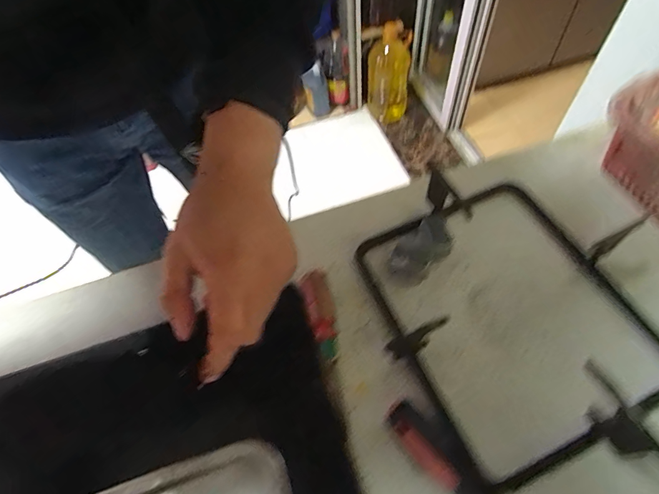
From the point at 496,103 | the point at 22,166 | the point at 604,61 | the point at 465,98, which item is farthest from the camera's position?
the point at 496,103

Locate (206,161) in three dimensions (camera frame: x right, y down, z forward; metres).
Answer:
(-0.088, -0.061, 0.280)

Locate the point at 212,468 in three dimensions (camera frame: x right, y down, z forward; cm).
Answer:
(-8.8, 16.7, 29.3)

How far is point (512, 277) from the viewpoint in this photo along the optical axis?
35.7 centimetres

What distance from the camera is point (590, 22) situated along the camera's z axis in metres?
1.349

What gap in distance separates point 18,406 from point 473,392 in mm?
544

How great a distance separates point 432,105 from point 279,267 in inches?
58.45

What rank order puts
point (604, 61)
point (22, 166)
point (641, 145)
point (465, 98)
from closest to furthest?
point (641, 145) < point (22, 166) < point (604, 61) < point (465, 98)

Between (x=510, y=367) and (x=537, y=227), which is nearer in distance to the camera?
(x=510, y=367)

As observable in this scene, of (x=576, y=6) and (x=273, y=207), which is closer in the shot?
(x=273, y=207)

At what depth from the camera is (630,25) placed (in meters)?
0.507

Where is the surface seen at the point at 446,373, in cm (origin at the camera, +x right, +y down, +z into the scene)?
(9.8, 10.5, 31.2)

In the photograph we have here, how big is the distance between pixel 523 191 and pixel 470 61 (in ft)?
3.365

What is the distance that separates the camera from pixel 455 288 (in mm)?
357

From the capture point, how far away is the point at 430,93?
1.565 meters

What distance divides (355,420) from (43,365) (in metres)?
0.474

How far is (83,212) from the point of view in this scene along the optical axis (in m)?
0.541

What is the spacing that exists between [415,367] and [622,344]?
178mm

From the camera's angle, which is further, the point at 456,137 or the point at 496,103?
the point at 496,103

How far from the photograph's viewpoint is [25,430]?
48.2 cm

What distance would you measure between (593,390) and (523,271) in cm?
11.5

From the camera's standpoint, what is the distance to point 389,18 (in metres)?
1.318

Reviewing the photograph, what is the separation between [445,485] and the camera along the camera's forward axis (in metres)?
0.257
